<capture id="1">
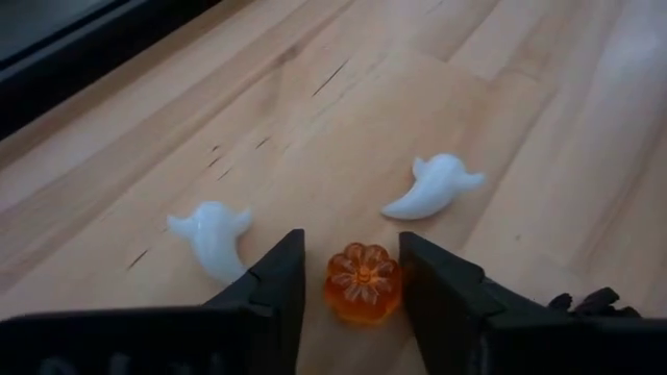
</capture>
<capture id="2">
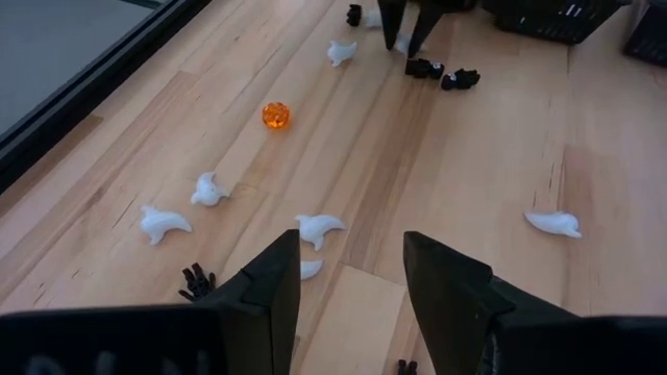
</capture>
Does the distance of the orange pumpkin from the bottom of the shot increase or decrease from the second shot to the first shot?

decrease

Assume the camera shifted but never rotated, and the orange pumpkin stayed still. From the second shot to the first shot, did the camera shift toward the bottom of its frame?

no

